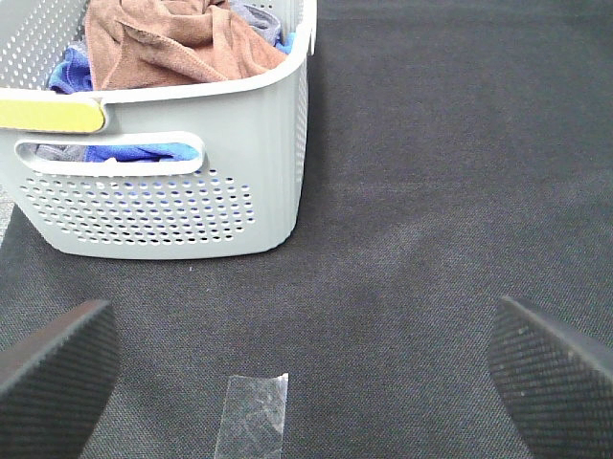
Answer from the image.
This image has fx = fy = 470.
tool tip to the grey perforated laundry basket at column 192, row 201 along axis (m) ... 0.234
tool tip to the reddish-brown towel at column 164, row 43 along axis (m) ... 0.357
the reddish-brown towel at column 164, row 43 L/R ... left
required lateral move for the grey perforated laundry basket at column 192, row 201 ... left
